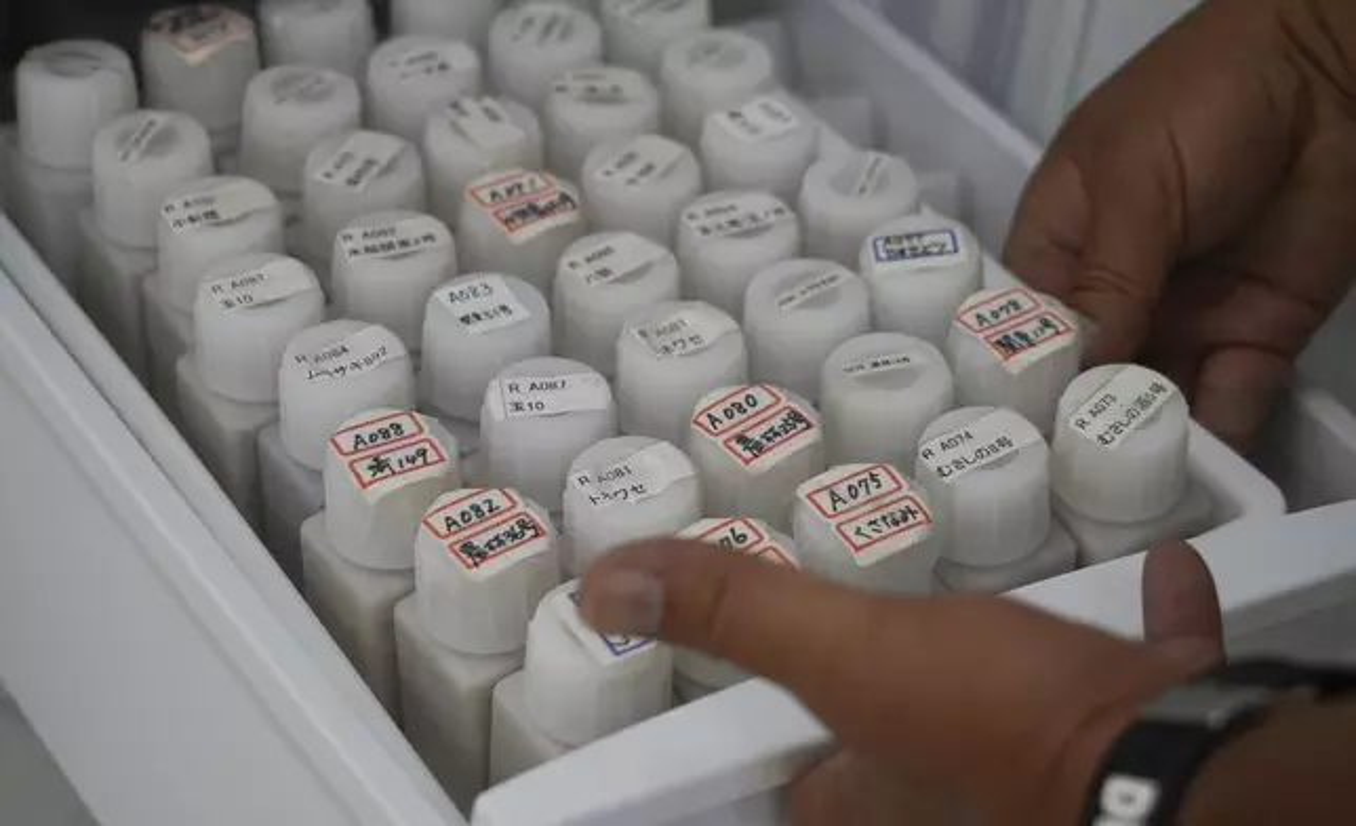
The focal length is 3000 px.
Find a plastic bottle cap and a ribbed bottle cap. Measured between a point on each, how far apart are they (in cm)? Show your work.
Plastic bottle cap: at (740, 544), depth ≈ 64.4 cm
Ribbed bottle cap: at (590, 675), depth ≈ 62.1 cm
Difference across the image ≈ 4.1 cm
Depth difference = 64.4 - 62.1 = 2.3 cm
Distance = √(difference across the image² + depth difference²) = √(4.1² + 2.3²) = 4.7 cm
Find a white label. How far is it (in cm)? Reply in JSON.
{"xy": [978, 445], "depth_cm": 68.0}
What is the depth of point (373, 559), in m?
0.667
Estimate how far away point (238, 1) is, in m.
0.843
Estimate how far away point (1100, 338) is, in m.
0.743
